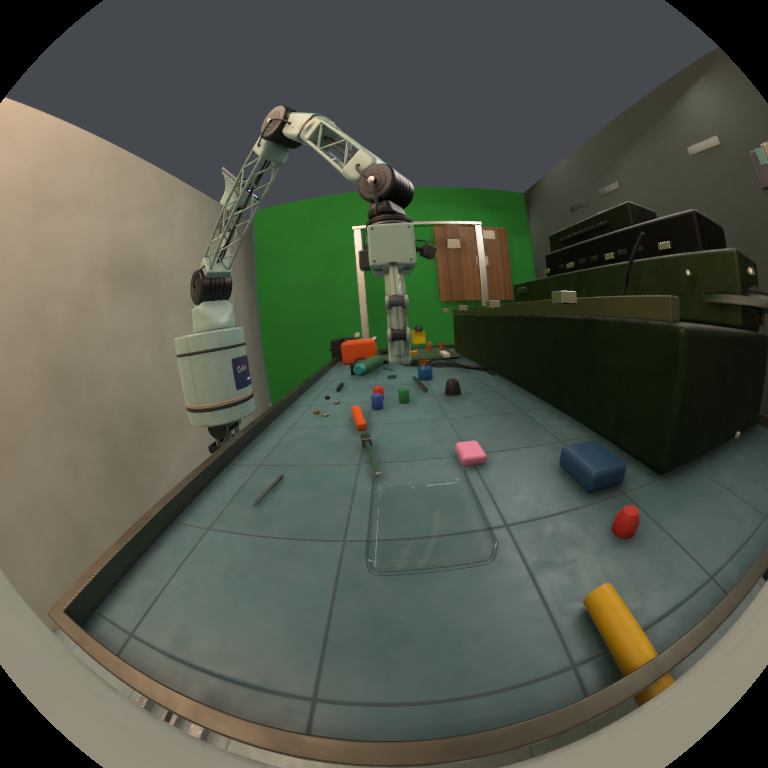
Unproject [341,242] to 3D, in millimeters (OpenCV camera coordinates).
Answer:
(-407, -1355, 2499)

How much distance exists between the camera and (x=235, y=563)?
0.23 m

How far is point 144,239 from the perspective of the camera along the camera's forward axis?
47.23 inches

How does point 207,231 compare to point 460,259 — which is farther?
point 460,259

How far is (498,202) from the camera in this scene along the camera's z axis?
235.6 cm

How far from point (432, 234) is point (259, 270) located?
175.1 cm

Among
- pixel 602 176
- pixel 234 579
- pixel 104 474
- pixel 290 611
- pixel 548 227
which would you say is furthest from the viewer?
pixel 548 227

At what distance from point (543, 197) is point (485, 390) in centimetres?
242.8

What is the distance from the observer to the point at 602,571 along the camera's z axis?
0.17 metres

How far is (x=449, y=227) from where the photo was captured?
2408 mm

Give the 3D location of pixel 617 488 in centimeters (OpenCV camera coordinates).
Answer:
(31.5, 14.1, 27.8)

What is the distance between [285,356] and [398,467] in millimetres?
2568

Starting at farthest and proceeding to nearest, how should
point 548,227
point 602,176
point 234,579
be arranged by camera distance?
point 548,227
point 602,176
point 234,579

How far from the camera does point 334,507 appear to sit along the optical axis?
0.34 m

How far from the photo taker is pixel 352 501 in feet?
1.15

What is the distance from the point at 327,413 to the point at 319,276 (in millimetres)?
2227

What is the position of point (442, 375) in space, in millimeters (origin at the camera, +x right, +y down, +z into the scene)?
(221, -32, 1068)

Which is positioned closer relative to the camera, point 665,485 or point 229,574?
point 229,574

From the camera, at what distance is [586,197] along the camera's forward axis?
142.4 cm

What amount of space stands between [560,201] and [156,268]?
10.244 feet

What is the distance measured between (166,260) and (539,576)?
231.3cm

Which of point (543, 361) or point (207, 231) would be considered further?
point (207, 231)

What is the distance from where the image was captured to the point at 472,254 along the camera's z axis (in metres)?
2.46
